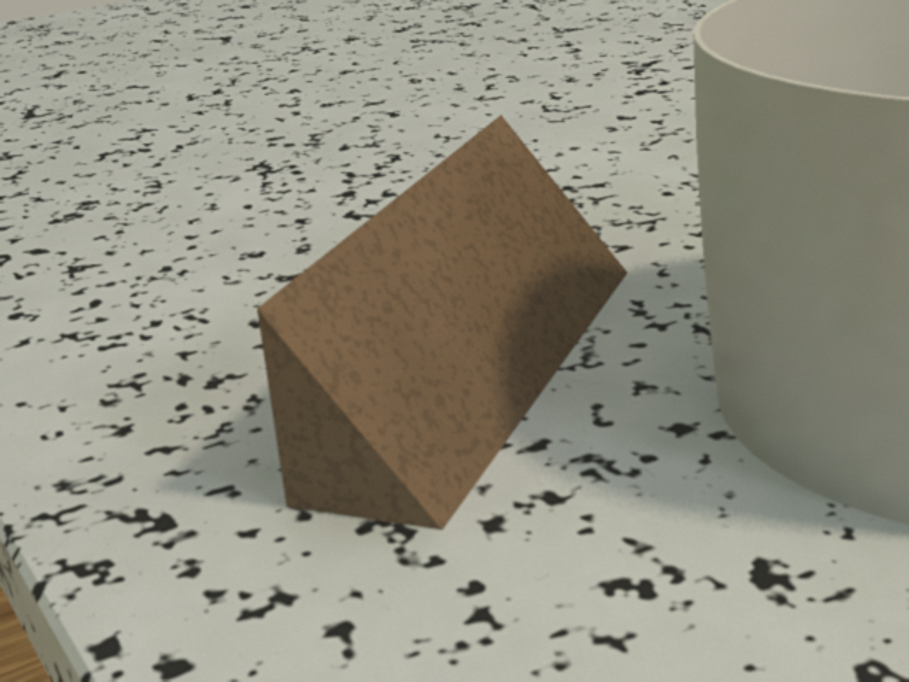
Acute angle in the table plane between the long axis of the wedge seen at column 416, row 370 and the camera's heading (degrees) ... 24
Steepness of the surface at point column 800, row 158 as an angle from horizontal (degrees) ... 88
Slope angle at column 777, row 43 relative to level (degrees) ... 89
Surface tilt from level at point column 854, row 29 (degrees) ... 89
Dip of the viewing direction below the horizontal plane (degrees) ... 24
